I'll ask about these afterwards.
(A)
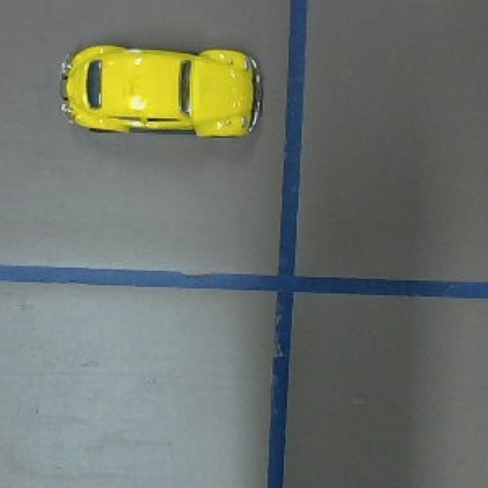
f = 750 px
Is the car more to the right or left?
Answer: left
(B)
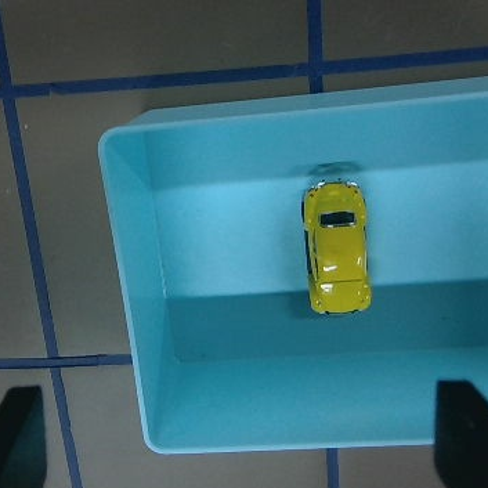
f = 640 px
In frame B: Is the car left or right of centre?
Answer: right
